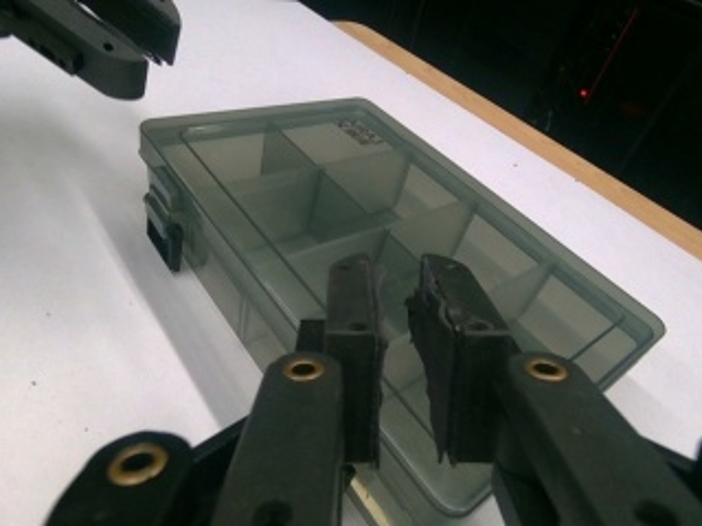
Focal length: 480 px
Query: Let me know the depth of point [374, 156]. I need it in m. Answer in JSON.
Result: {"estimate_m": 0.243}
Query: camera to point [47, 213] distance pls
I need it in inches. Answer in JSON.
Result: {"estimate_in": 8.7}
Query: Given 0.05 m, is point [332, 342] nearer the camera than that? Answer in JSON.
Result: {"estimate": false}
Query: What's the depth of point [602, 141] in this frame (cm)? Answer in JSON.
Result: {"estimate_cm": 181.4}
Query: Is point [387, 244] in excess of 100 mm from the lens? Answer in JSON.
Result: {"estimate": true}
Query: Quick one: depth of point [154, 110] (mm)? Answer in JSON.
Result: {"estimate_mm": 313}
